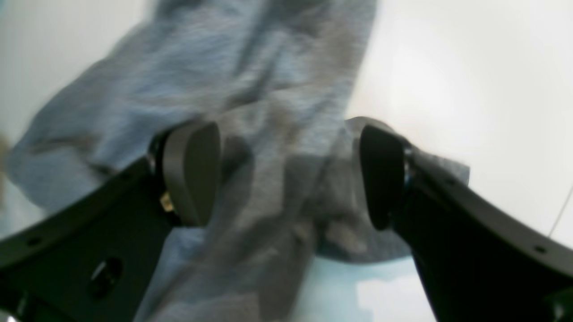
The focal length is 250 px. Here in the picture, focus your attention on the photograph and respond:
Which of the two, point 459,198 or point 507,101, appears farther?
point 507,101

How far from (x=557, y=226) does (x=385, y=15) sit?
0.16 meters

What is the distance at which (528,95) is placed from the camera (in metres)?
0.14

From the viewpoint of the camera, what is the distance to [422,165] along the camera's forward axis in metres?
0.07

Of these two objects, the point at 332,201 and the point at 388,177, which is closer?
the point at 388,177

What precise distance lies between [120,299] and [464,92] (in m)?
0.19

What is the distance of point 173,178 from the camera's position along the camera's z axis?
0.07 meters

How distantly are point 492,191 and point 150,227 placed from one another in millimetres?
178

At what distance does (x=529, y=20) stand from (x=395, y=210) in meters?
0.16

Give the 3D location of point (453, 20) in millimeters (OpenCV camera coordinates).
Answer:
(102, -86, 149)

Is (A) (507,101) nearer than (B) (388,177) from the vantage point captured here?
No

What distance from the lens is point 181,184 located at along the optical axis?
0.07 metres

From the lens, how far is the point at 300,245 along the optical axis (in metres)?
0.14

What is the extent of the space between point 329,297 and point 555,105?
0.18 metres

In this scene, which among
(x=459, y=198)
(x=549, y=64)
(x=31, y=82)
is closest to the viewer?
(x=459, y=198)

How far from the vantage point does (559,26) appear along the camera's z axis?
0.14 m

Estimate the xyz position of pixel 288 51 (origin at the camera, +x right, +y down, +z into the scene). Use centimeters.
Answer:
(0.0, -6.2, 13.9)

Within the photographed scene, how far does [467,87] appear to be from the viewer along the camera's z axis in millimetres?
147

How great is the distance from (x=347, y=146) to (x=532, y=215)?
0.12 metres

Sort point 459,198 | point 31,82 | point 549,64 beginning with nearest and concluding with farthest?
point 459,198 < point 549,64 < point 31,82

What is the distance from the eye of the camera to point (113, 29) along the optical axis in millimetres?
223

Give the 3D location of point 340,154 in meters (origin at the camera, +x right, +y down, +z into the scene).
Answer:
(0.029, -0.004, 0.136)

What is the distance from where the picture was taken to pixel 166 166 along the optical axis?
0.07m
